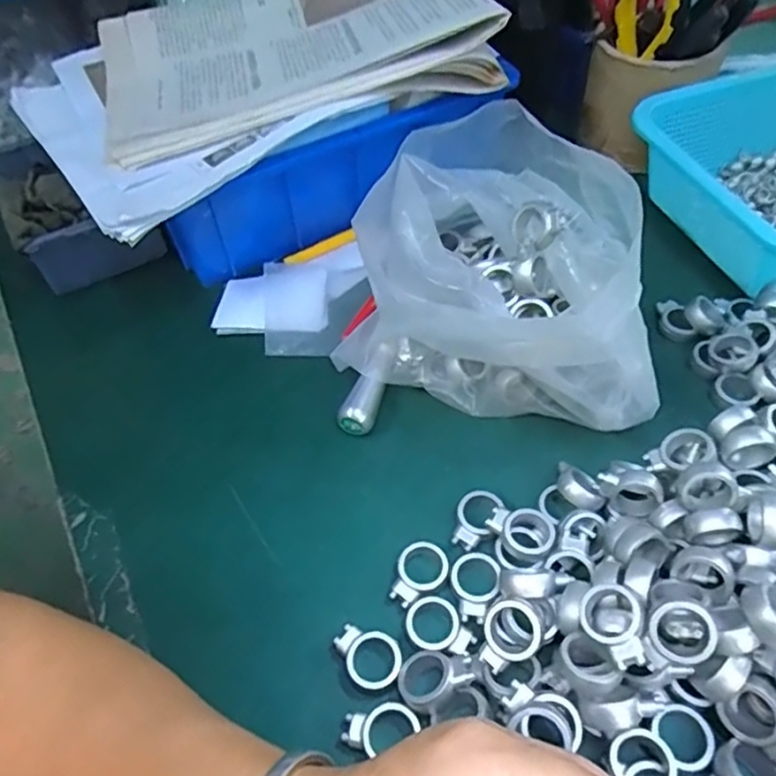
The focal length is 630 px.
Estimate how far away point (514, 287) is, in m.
0.310
